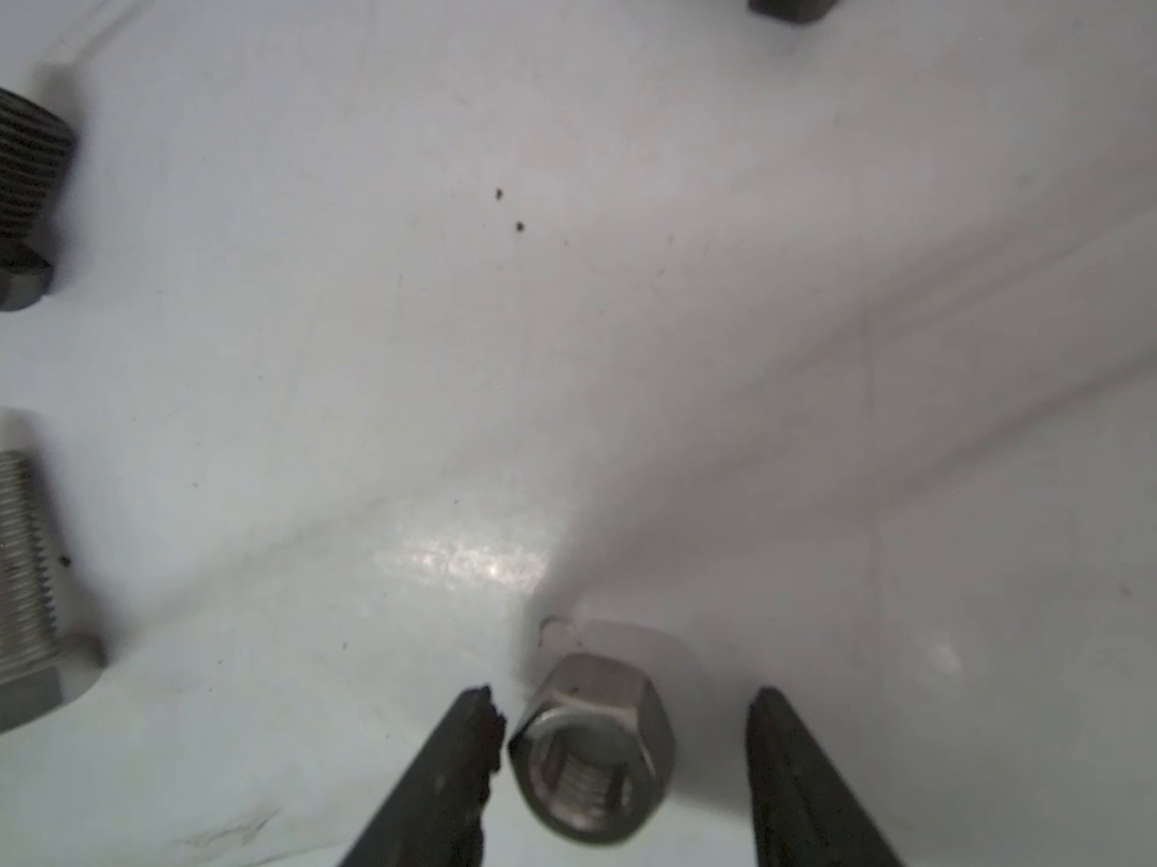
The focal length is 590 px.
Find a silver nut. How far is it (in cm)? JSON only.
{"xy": [591, 746], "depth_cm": 10.0}
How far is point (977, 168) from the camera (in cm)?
7.8
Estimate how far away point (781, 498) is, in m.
0.091
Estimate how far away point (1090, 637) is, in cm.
8.4
